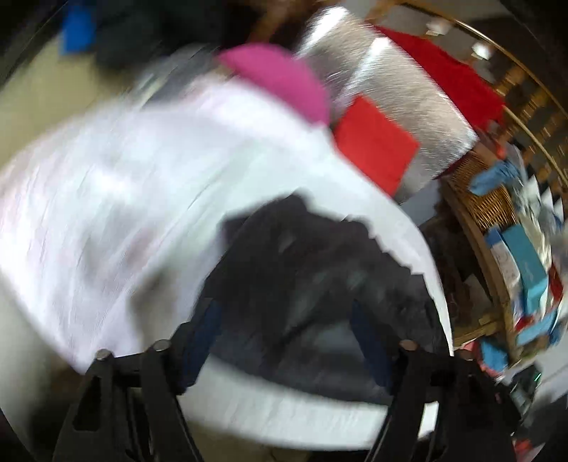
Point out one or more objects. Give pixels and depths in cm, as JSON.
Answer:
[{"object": "red cushion", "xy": [376, 149], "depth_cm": 82.8}, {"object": "white bedcover", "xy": [124, 199], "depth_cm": 24.5}, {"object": "silver foil sheet", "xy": [401, 85], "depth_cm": 70.7}, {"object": "pink pillow", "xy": [280, 85], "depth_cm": 50.4}]

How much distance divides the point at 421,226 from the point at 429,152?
0.474 m

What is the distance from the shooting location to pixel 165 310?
0.206 metres

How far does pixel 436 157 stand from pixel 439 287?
68.4cm

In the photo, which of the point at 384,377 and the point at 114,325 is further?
the point at 114,325

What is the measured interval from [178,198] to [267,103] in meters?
0.452

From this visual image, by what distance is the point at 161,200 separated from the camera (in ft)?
0.903

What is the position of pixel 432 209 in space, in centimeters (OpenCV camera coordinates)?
(88.9, -20.7, 106.7)

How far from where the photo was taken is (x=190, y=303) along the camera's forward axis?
227 millimetres

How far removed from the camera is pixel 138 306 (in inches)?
7.55

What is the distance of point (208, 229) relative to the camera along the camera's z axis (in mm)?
294

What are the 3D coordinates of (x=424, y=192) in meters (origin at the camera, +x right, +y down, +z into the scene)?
(0.803, -0.292, 1.026)

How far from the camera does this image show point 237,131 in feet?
1.693

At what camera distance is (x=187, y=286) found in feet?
0.773

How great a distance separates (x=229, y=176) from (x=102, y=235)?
0.807 ft

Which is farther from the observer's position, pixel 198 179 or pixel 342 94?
pixel 342 94

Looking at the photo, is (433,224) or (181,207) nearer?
(181,207)

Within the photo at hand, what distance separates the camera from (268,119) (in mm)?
557
